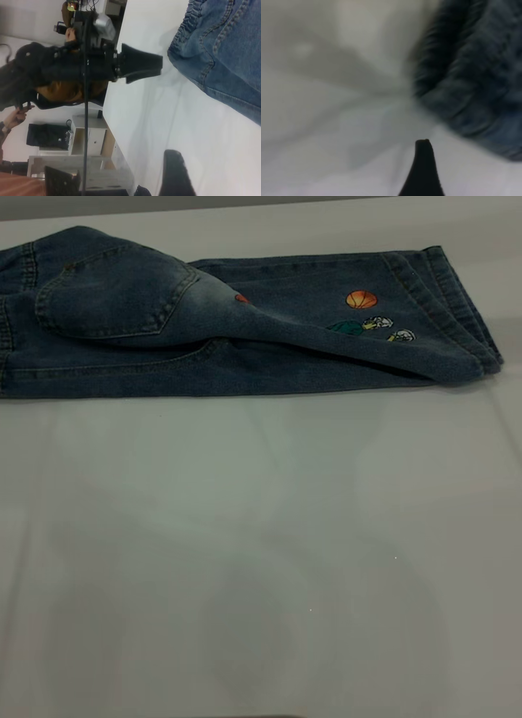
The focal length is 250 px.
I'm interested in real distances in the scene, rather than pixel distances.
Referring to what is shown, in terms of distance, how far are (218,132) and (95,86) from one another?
1.740m

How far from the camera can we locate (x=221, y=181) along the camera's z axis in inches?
14.54

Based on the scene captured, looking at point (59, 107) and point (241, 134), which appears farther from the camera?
point (59, 107)

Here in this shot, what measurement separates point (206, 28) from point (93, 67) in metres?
0.184

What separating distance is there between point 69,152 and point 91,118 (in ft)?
1.639

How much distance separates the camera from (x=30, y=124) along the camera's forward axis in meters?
3.014

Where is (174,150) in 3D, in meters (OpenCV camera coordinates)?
(0.091, 0.097, 0.483)

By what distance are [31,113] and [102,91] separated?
129.2 centimetres

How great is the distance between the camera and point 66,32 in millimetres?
2210

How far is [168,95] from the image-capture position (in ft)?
1.714

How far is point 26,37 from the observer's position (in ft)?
9.149

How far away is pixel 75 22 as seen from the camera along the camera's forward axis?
2202 mm

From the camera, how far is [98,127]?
3012 millimetres

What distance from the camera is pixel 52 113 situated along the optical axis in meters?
3.086

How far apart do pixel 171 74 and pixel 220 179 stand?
0.230 m

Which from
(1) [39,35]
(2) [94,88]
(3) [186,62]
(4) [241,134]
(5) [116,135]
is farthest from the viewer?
(1) [39,35]

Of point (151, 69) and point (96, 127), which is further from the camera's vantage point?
point (96, 127)

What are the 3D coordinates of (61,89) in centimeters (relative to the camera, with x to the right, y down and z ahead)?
(-53.0, -8.5, 195.9)

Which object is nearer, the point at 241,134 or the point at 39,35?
the point at 241,134

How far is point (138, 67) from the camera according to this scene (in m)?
0.388

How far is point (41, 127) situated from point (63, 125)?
0.890 ft

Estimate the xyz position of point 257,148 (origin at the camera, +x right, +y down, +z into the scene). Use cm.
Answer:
(16.4, 6.1, 31.7)

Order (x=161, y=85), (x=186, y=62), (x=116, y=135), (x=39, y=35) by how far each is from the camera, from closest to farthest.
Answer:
1. (x=186, y=62)
2. (x=161, y=85)
3. (x=116, y=135)
4. (x=39, y=35)
